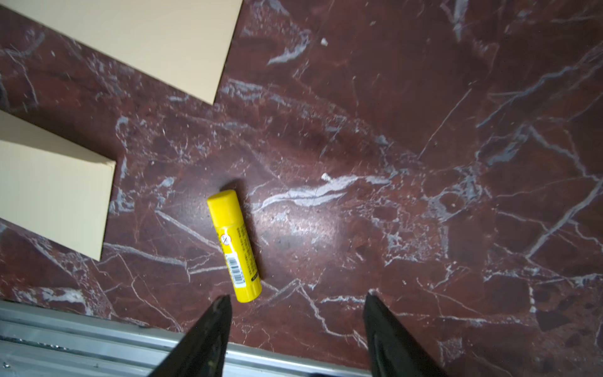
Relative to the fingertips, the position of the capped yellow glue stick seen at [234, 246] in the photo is higher.
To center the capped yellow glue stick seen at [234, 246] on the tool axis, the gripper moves 5.6 cm left and 4.1 cm down.
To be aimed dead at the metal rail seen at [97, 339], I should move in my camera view down.
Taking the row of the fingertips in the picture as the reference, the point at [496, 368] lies below it.
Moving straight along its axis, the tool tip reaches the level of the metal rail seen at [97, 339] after 8.9 cm.
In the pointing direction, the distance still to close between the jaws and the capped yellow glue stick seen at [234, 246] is 8.2 cm.
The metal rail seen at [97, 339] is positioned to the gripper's left.
